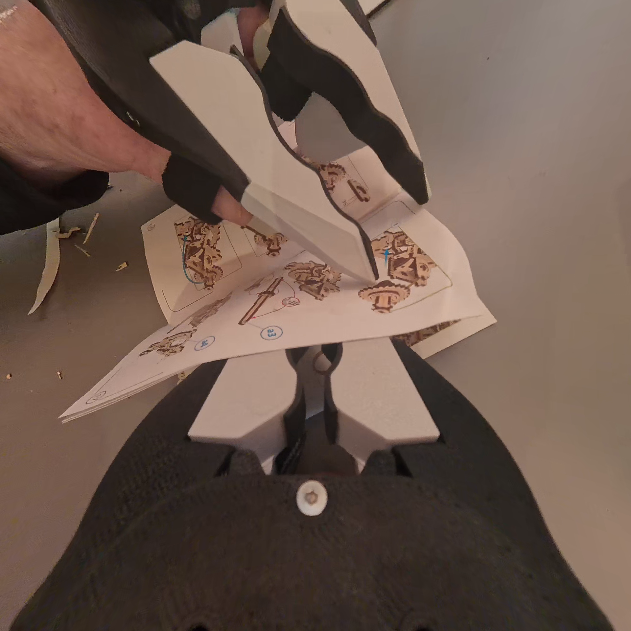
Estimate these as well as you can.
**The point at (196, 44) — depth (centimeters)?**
Depth: 7.9 cm.

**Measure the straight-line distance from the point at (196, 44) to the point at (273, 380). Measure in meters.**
0.103 m

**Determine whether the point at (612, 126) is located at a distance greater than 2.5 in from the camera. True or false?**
true

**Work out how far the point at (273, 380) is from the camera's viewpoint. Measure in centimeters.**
7.9 cm from the camera.

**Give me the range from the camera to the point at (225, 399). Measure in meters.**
Its depth is about 0.073 m.

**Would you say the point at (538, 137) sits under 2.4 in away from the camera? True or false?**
false

